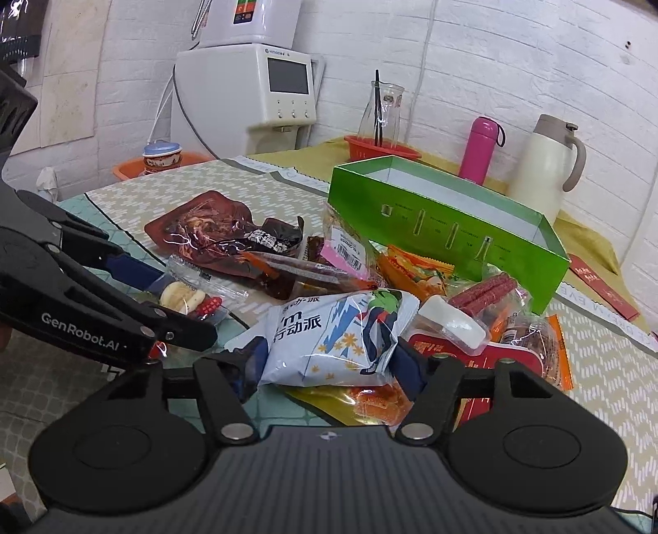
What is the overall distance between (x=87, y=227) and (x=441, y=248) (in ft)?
1.04

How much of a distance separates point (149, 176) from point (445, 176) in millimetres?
490

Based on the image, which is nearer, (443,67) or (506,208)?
(506,208)

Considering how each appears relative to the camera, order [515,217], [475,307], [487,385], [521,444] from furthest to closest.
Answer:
[515,217]
[475,307]
[487,385]
[521,444]

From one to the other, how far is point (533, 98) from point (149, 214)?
802 mm

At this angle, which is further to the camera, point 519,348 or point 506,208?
point 506,208

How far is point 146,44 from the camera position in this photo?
0.69 metres

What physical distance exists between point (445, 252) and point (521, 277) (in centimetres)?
8.8

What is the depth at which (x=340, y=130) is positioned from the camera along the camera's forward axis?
32.94 inches

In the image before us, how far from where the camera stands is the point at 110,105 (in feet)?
2.33

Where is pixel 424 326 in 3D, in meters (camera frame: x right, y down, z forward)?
(0.069, 0.043, 0.213)

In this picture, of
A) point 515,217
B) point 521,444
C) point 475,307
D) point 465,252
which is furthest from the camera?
point 515,217

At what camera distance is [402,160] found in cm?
49.2

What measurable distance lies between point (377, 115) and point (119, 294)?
665 millimetres

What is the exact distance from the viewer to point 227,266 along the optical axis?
24.2 centimetres

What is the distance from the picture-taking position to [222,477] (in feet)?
0.14

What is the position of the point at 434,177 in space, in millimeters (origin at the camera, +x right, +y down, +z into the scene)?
(175, -151, 475)

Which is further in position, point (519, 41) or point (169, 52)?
point (169, 52)

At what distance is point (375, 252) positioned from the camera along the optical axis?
266 millimetres

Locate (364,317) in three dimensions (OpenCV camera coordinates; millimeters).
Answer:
(19, 26, 160)

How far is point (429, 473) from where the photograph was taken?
43 millimetres

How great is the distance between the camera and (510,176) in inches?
25.02

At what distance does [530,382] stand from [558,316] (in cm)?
29.7
